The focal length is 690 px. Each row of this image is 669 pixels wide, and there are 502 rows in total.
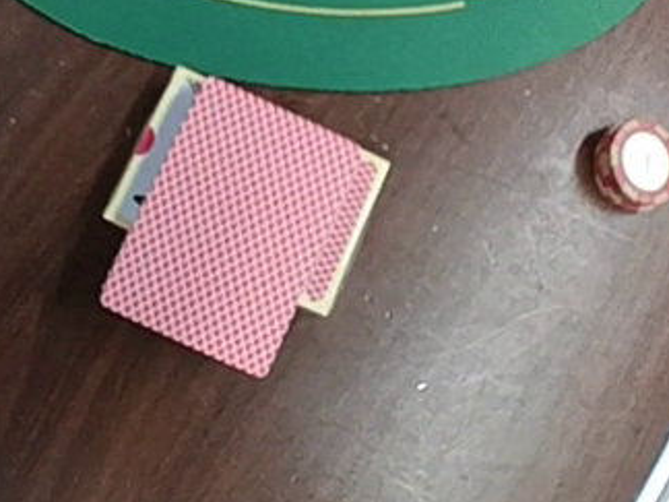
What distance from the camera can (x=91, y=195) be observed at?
0.870 feet

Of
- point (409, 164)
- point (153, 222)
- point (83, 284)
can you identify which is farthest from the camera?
point (409, 164)

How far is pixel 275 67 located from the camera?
0.918 ft

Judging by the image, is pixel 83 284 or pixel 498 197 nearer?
pixel 83 284

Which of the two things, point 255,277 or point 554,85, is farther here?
point 554,85

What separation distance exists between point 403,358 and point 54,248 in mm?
148

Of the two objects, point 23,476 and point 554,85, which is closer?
point 23,476

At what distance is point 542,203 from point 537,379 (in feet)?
0.25

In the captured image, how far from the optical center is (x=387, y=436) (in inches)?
10.93

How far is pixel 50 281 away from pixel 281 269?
9.6 cm

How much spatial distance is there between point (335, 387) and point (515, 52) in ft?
0.55

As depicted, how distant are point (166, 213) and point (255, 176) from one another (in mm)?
34

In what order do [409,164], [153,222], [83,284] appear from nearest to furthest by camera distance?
[153,222] < [83,284] < [409,164]

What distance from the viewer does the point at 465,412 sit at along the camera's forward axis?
284 mm

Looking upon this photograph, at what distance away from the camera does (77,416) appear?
0.844ft

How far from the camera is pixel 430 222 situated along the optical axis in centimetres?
28.8

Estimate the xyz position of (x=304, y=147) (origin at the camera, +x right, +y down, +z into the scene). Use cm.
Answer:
(-1.1, -3.7, 24.5)

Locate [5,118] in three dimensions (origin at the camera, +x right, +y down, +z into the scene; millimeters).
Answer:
(-136, -54, 261)

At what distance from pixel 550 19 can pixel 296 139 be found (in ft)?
0.48

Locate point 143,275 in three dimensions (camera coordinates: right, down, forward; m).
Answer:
(-0.065, 0.009, 0.232)

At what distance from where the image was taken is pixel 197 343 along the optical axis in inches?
9.18

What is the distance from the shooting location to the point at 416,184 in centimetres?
28.8

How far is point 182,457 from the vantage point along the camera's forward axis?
10.36 inches
